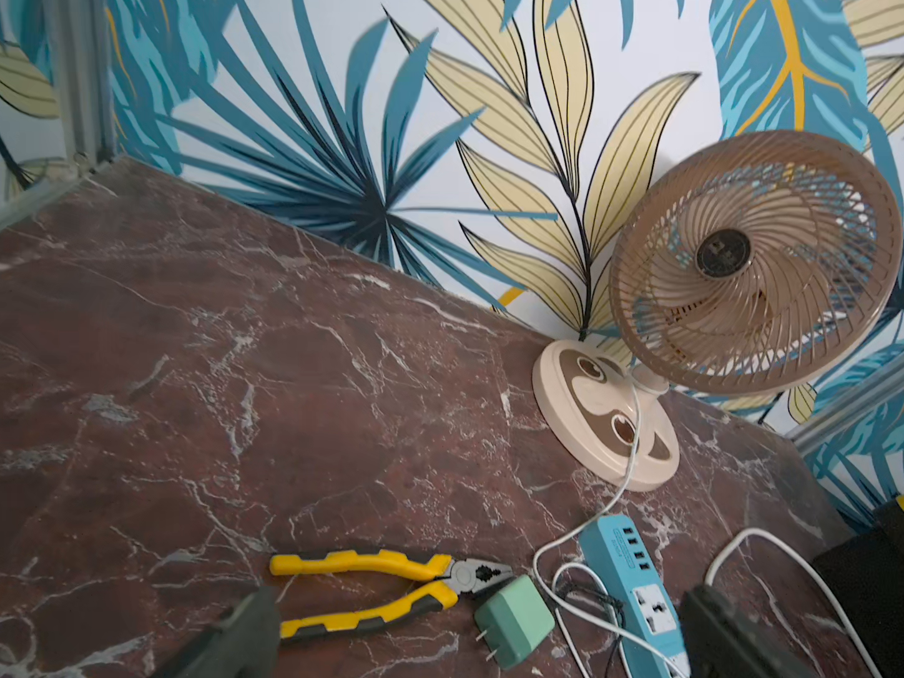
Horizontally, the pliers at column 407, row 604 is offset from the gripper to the left.
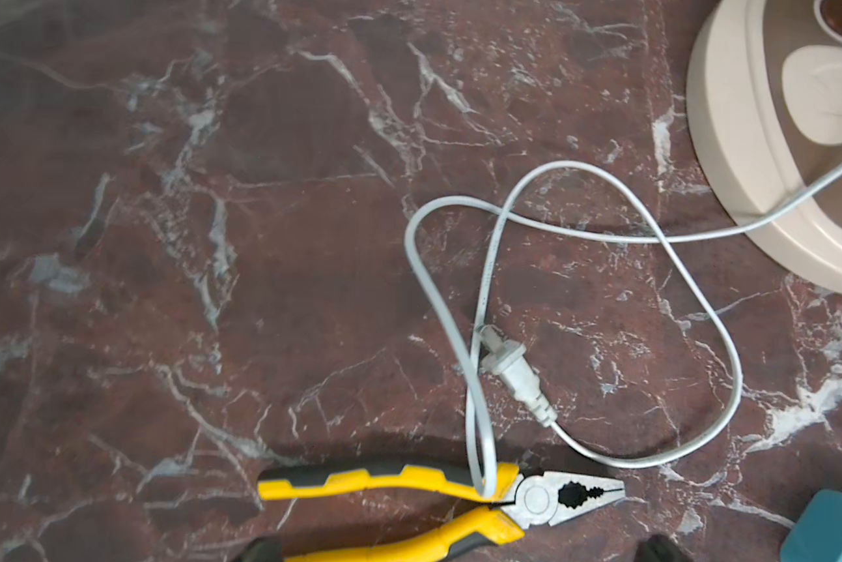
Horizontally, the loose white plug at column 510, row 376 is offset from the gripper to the right.
